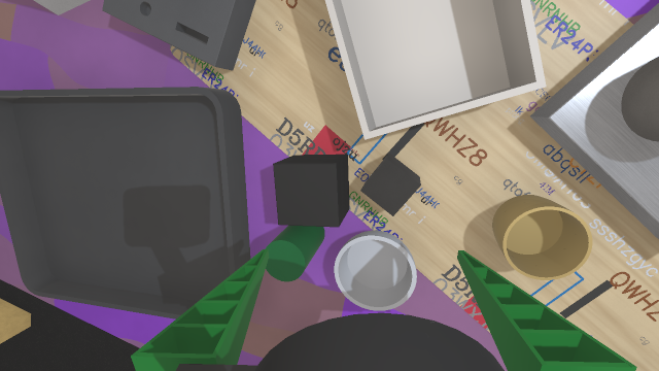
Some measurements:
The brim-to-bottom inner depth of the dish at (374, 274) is 0.02 meters.
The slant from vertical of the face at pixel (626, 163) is 90°.
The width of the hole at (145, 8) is 0.01 meters.
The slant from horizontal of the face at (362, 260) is 0°.
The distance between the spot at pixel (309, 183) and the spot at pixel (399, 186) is 0.06 meters.
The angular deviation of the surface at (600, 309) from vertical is 90°.
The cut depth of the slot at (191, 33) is 0.01 meters.
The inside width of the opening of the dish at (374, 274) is 0.06 meters.
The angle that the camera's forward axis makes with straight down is 19°.
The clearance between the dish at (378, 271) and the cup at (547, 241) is 0.06 meters.
